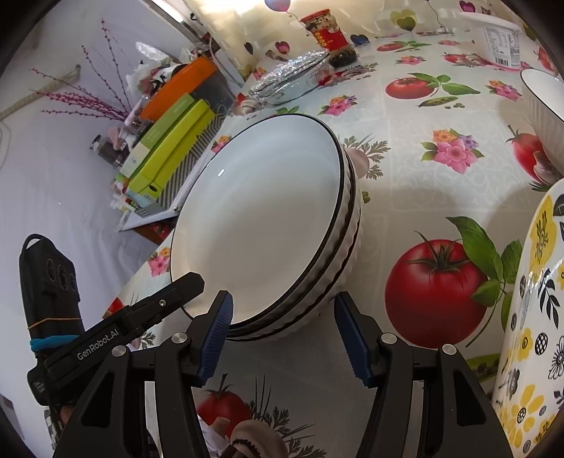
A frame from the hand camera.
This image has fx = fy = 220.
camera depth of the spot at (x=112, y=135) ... 687 mm.
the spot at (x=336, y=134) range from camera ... 221 mm.
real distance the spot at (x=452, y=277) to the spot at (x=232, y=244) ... 171 mm.
